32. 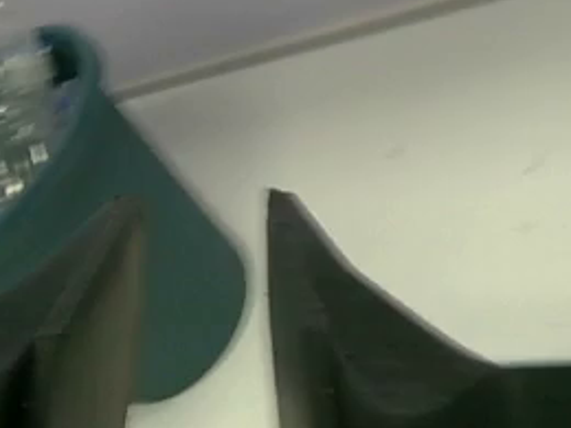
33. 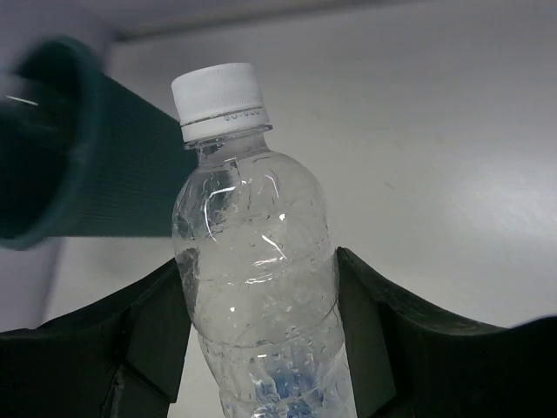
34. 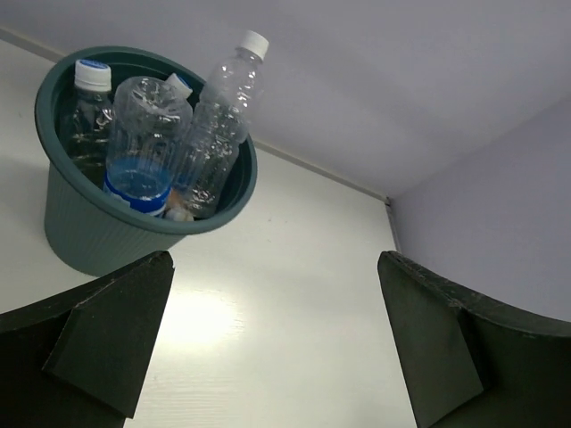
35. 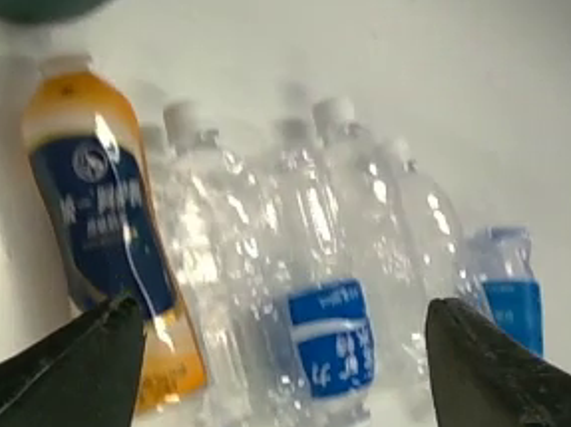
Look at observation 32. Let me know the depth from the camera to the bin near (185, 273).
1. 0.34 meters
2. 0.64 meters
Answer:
2.
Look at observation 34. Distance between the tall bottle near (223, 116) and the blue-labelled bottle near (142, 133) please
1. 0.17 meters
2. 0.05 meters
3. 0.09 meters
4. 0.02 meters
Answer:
3.
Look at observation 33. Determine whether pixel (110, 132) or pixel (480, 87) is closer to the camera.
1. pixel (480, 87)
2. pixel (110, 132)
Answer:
2.
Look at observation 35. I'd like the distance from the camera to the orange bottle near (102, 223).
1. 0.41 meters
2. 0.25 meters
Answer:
1.
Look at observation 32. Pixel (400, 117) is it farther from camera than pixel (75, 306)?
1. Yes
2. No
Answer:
1.
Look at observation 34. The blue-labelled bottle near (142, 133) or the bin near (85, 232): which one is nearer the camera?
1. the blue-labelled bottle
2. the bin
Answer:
1.
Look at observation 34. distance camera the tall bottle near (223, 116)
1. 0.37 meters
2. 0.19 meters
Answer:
1.
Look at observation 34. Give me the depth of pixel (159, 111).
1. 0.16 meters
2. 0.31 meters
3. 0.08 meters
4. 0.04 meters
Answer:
2.
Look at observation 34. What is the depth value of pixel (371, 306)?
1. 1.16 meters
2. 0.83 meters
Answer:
2.
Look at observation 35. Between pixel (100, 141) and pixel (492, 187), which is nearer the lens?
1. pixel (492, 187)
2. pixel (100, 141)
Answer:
2.
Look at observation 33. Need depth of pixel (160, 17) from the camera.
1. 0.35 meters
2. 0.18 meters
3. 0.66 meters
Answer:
3.
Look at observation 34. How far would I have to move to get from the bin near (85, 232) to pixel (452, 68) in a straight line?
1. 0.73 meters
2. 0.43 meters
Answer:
1.
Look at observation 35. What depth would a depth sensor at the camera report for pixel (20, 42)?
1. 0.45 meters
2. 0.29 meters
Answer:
1.
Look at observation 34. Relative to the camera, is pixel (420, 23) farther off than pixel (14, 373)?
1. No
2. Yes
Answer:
2.
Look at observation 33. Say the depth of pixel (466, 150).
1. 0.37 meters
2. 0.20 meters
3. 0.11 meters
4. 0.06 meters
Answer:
1.
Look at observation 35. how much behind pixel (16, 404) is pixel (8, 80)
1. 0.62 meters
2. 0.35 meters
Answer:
2.
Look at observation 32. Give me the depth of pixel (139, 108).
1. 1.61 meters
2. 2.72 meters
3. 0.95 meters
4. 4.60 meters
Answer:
3.
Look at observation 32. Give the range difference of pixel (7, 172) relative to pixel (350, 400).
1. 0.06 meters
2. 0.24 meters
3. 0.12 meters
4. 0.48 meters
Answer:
4.
